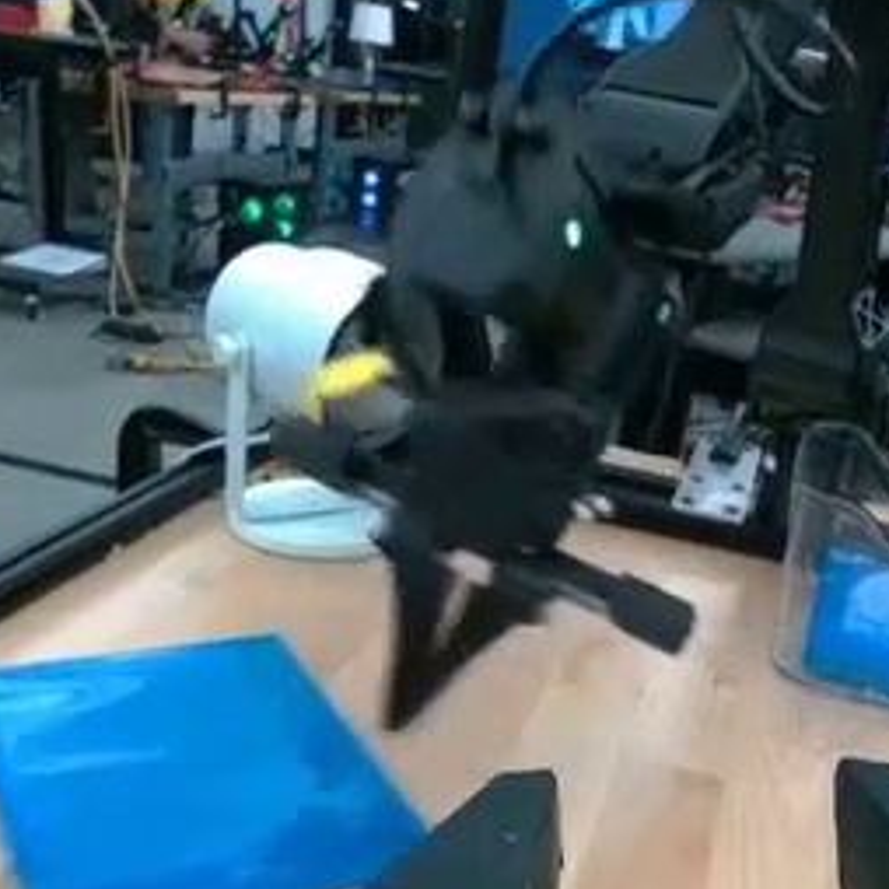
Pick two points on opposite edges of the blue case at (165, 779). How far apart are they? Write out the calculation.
Real size ≈ 13.6 cm
Edge pixels: (2, 823), (347, 731)
Size in the image = √((347 − 2)² + (823 − 731)²) = 357 px
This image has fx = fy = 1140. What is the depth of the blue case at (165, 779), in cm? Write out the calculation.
Distance from the camera = focal length × real size / size in the image = 1140 × 13.6 / 357 = 43.4 cm
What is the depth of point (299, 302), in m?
0.615
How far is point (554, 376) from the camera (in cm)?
39.0
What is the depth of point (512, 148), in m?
0.375
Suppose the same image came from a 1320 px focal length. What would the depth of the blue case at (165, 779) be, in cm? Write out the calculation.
Distance from the camera = focal length × real size / size in the image = 1320 × 13.6 / 357 = 50.3 cm
